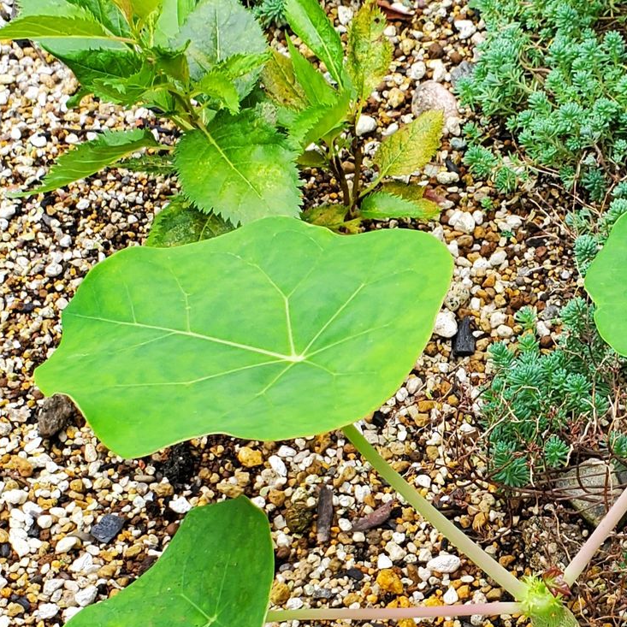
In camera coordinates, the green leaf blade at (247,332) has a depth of 30.8 centimetres.
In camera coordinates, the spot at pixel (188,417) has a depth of 28.3 centimetres.
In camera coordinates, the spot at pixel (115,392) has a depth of 29.3 centimetres.
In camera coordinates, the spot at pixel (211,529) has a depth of 32.4 centimetres.
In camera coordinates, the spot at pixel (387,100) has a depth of 52.2 centimetres.
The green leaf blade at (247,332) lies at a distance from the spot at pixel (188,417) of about 3.1 centimetres.
